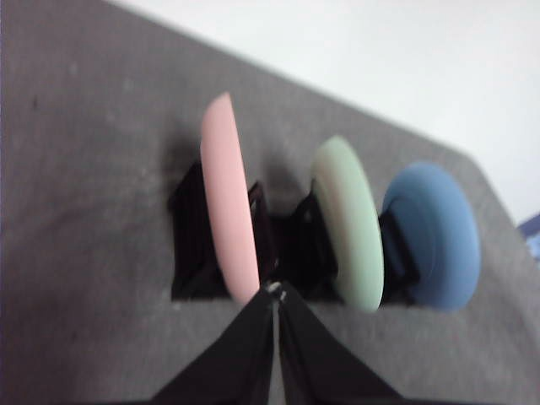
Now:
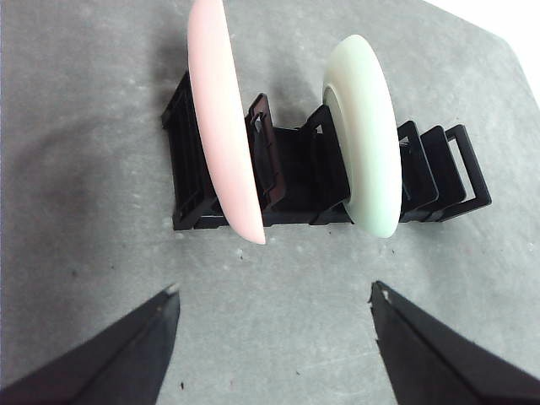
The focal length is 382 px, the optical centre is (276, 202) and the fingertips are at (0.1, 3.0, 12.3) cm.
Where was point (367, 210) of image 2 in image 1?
[353, 285]
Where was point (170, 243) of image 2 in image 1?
[166, 312]
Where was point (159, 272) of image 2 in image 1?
[155, 340]
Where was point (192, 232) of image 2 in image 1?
[189, 303]
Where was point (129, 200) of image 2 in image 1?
[132, 272]
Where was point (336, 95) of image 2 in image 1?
[322, 183]
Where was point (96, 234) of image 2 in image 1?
[99, 301]
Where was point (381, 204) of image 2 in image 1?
[366, 280]
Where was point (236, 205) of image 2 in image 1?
[237, 267]
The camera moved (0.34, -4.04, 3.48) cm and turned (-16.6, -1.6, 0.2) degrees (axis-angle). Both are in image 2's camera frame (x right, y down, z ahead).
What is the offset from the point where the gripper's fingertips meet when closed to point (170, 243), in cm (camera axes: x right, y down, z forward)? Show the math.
In image 1: (166, 312)
Lens distortion: small
Corrected for the turn = (166, 312) rotated by (16.6, 1.6, -0.2) degrees = (182, 198)
Disparity in y = 198 - 243 = -45 px
Pixels from centre = 198 - 202 = -4 px
Depth = (focal length * move down - pixels from centre * move ahead) / disparity = (382 * (-4.04) - (-4) * 3.48) / (-45) = (-1543.28 - (-13.92)) / (-45) = -1529.36 / (-45) = 34.0 cm
Right of the camera = (x - centre x) * depth / focal length = (170 - 276) * 34.0 / 382 = -9.4 cm
Down from the camera = (y - centre y) * depth / focal length = (243 - 202) * 34.0 / 382 = 3.6 cm
Offset = (right, down, depth) - fingertips = (-9.4, 3.6, 34.0) - (0.1, 3.0, 12.3) = (-9.5, 0.6, 21.7) cm
Is that point where the fingertips would close? no
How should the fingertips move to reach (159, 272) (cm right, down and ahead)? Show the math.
In image 1: (155, 340)
Lens distortion: small
Corrected for the turn = (155, 340) rotated by (16.6, 1.6, -0.2) degrees = (174, 224)
Disparity in y = 224 - 272 = -48 px
Pixels from centre = 224 - 202 = 22 px
Depth = (focal length * move down - pixels from centre * move ahead) / disparity = (382 * (-4.04) - 22 * 3.48) / (-48) = (-1543.28 - 76.56) / (-48) = -1619.84 / (-48) = 33.7 cm
Right of the camera = (x - centre x) * depth / focal length = (159 - 276) * 33.7 / 382 = -10.3 cm
Down from the camera = (y - centre y) * depth / focal length = (272 - 202) * 33.7 / 382 = 6.2 cm
Offset = (right, down, depth) - fingertips = (-10.3, 6.2, 33.7) - (0.1, 3.0, 12.3) = (-10.4, 3.2, 21.4) cm
Is that point where the fingertips would close? no
